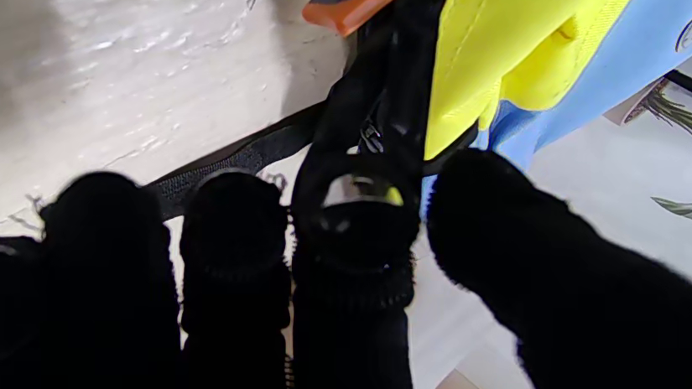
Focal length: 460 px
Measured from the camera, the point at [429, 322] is 52 centimeters away.
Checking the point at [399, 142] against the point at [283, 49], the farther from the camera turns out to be the point at [283, 49].
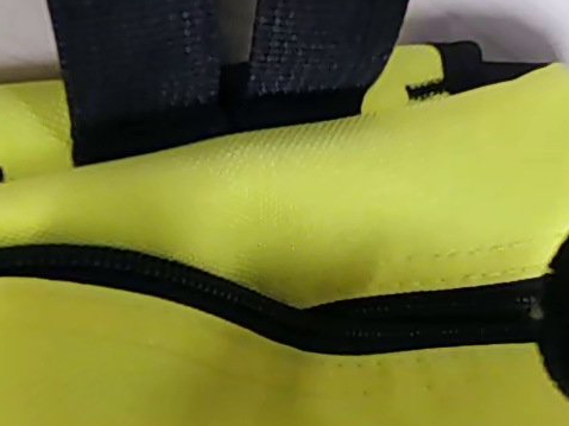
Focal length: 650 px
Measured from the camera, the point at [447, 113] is 12 centimeters away.
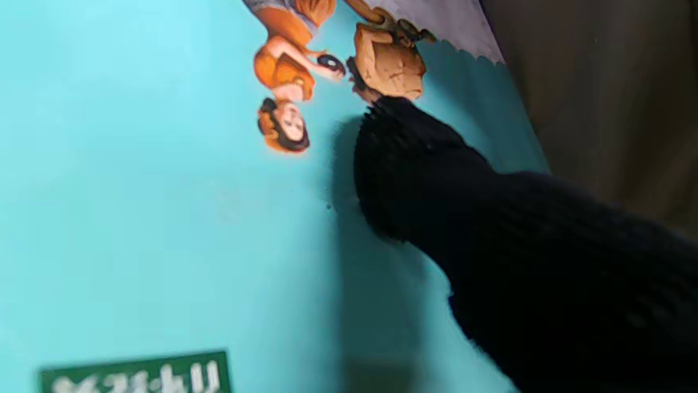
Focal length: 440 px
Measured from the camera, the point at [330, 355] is 9 centimeters away.
